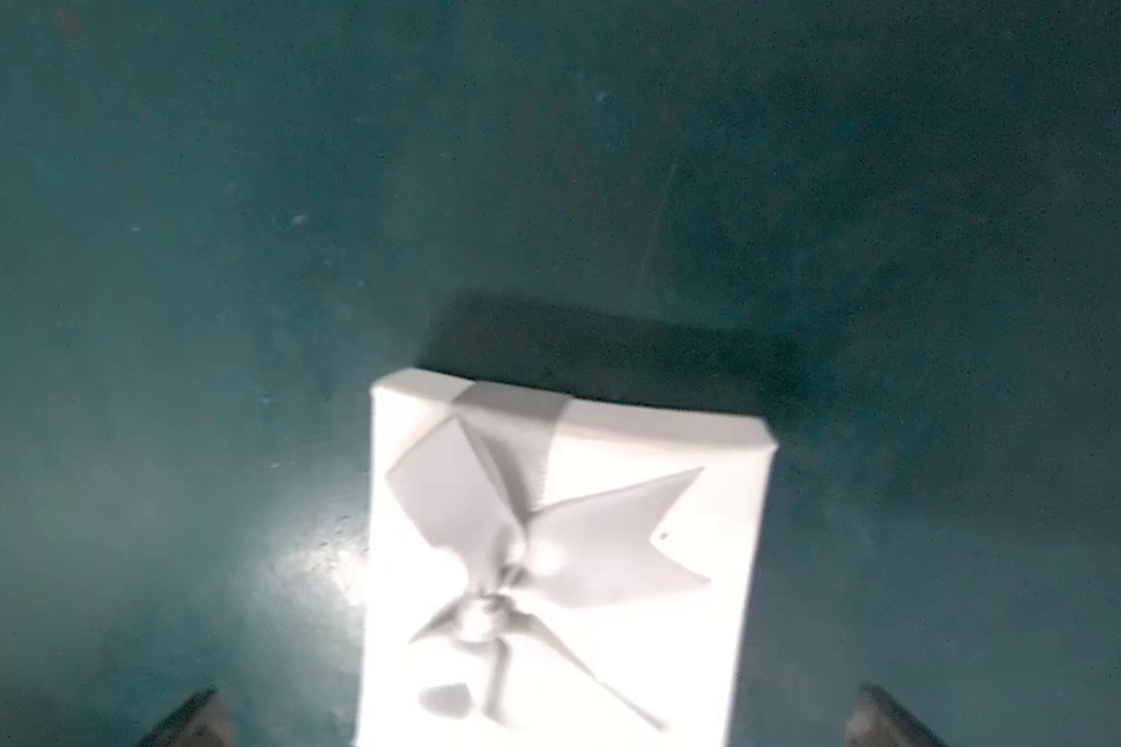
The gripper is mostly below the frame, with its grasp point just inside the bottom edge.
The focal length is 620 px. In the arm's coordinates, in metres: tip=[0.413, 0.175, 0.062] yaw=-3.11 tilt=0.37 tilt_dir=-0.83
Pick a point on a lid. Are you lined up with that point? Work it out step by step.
Lid: pixel (560, 601)
Spot straight below the gripper: (559, 647)
Offset right in the picture ≈ -0.001 m
Offset up in the picture ≈ 0.008 m
Picture right, in the arm's axes = (cos(yaw), sin(yaw)) = (cos(-3.11), sin(-3.11)) = (-1.000, -0.032)
Picture up, in the arm's axes = (-sin(yaw), cos(yaw)) = (0.032, -1.000)
Move = offset right × picture right + offset up × picture up = -0.001 × (-1.000, -0.032) + 0.008 × (0.032, -1.000) = (0.001, -0.008) m
Target = tip + move = (0.413, 0.175) + (0.001, -0.008) = (0.414, 0.167) m
Distance to move = √(0.001² + (-0.008)²) = 0.008 m
Lined up (within 0.02 m)? 0.008 < 0.02, so yes
